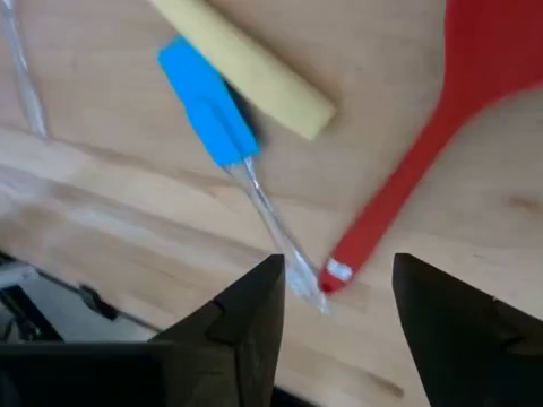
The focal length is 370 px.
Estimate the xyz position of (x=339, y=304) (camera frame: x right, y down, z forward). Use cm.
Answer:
(4.3, 6.3, 22.3)

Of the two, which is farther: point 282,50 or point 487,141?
point 282,50

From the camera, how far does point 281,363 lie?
31.4cm

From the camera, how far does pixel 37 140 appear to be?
0.296m

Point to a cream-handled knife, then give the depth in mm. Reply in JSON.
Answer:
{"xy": [251, 65], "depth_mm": 144}

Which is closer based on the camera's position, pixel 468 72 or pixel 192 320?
pixel 192 320

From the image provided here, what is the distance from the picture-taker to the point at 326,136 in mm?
157

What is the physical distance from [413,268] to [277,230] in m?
0.125

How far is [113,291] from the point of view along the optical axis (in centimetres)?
41.6

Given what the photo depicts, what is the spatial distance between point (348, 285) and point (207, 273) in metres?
0.122

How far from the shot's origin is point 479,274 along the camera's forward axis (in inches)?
6.18

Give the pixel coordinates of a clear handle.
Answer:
(266, 214)

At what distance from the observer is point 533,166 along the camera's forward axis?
120mm

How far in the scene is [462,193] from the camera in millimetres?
139

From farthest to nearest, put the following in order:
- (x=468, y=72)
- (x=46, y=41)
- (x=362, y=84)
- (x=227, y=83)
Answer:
(x=46, y=41), (x=227, y=83), (x=362, y=84), (x=468, y=72)

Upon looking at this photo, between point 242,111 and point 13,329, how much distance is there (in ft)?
2.416

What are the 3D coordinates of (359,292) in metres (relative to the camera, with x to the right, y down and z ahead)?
(0.051, 0.051, 0.207)

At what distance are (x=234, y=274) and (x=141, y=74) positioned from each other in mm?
143

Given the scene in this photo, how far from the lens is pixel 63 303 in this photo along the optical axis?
557 millimetres
